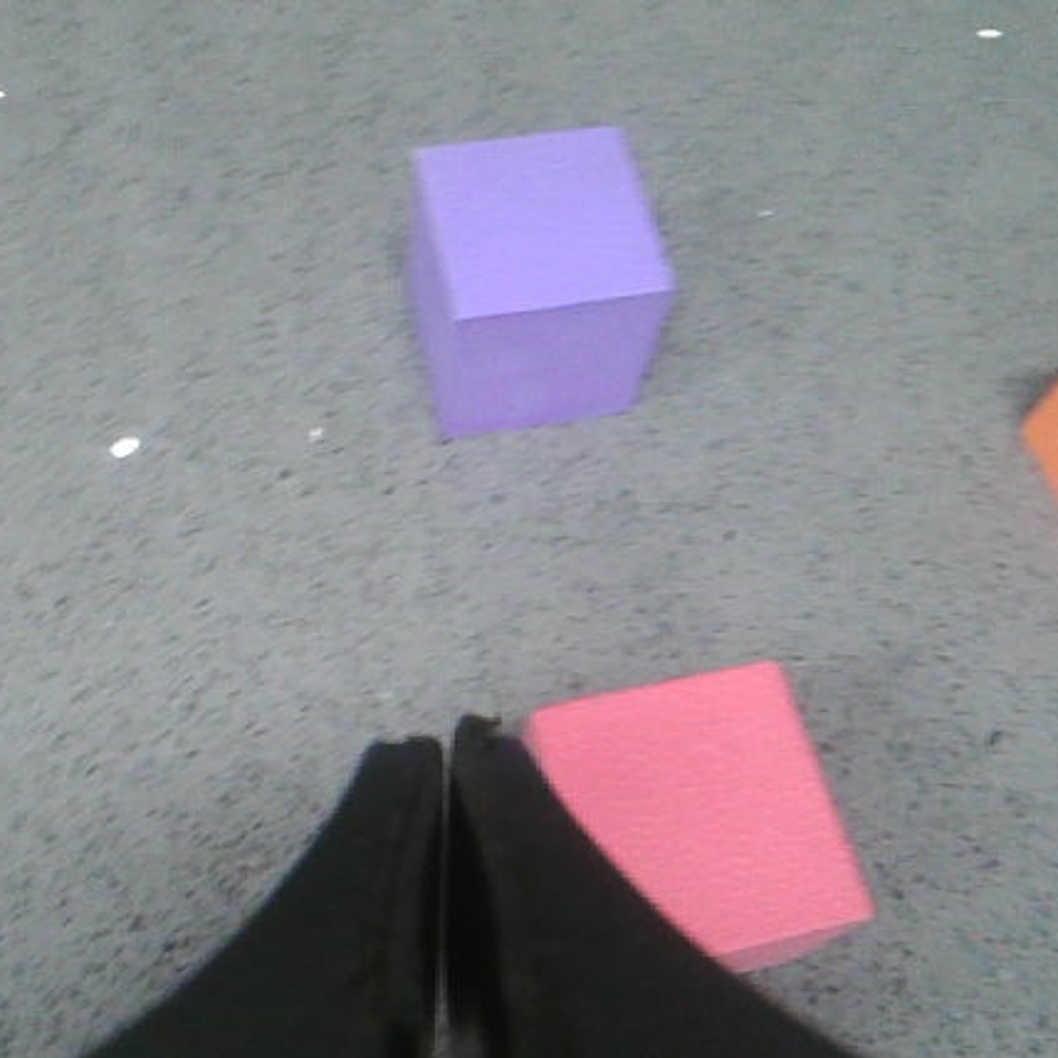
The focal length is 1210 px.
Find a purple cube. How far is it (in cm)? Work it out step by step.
Location: (537, 260)
Edges: (521, 137), (559, 422)
Size in pixels = √((559 - 521)² + (422 - 137)²) = 288 px
Physical size ≈ 8.3 cm
Distance = focal length × physical size / size in pixels = 1210 × 8.3 / 288 = 34.9 cm
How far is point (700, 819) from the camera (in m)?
0.261
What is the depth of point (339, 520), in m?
0.357
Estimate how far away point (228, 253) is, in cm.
40.2
